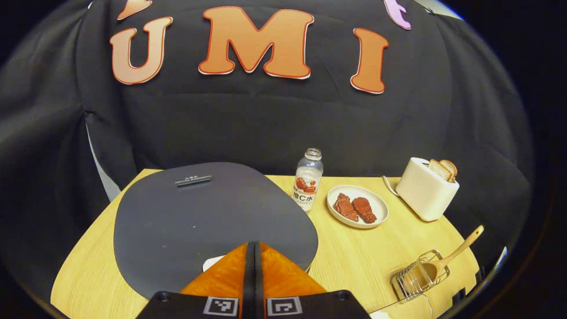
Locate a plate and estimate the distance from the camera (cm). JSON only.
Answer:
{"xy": [379, 213], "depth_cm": 49.5}

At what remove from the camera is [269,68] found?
52.7cm

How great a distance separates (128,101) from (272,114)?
0.593 m

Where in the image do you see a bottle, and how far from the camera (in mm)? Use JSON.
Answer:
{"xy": [308, 180], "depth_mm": 426}

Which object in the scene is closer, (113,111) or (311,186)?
(311,186)

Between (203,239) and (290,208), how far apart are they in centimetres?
10.0

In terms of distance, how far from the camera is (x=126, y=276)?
0.083m

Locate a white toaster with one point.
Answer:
(424,189)

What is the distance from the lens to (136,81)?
475mm

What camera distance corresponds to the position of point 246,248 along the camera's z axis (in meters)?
0.130

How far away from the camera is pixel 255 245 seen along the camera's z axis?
0.134m

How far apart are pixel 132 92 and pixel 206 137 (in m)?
0.382

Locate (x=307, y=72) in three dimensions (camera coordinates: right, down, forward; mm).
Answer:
(89, -322, 550)

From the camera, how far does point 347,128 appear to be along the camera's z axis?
67.2 cm

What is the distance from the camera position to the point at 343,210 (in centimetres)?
49.1

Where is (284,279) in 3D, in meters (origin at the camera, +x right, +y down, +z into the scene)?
(0.004, 0.079, 0.089)

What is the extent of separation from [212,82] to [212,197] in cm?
49.0

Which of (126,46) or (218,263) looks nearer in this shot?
(218,263)

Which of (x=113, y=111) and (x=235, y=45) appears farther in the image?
(x=113, y=111)

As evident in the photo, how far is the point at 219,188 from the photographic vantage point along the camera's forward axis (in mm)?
219

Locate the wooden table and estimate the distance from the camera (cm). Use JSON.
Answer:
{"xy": [373, 251], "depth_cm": 36.2}
